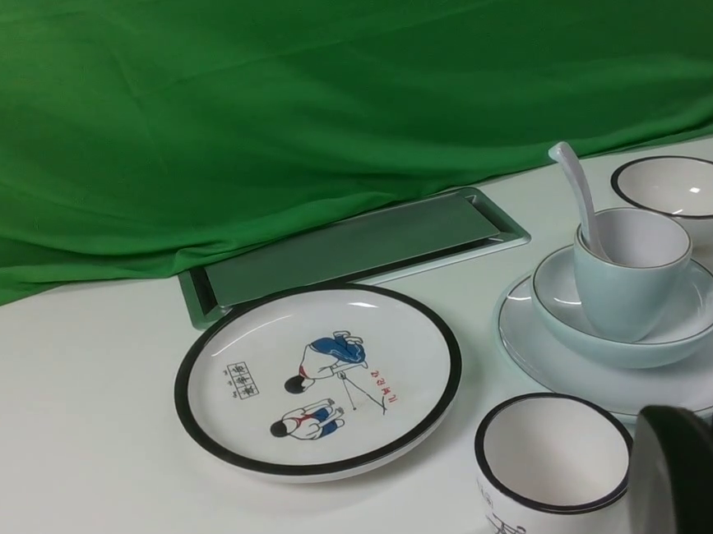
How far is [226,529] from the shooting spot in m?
0.43

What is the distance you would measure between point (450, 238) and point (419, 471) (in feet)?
0.89

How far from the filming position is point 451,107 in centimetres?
70.6

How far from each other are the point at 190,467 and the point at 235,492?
40 millimetres

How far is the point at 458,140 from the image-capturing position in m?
0.73

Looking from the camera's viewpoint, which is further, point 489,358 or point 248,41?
point 248,41

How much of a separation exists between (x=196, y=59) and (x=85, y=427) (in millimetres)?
294

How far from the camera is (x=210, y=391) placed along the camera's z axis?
518mm

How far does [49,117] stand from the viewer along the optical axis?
1.952 feet

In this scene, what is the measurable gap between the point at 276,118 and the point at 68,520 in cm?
35.5

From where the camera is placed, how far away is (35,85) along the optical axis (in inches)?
22.89

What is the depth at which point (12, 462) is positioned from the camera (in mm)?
498

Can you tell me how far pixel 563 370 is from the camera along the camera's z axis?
0.51 m

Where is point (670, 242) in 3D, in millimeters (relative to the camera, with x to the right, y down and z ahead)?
(216, -17, 498)

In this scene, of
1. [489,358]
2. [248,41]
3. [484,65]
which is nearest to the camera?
[489,358]

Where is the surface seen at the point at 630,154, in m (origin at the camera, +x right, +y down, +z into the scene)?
(0.300, -0.124, 0.799)

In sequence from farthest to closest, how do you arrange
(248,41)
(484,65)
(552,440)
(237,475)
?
(484,65) > (248,41) > (237,475) > (552,440)

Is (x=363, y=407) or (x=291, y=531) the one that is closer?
(x=291, y=531)

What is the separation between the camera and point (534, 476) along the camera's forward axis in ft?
1.30

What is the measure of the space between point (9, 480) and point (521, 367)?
338 millimetres

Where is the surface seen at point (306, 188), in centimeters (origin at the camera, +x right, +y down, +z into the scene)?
(-4.6, -7.3, 69.6)

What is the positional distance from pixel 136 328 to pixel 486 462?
347 mm

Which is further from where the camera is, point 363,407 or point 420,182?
point 420,182
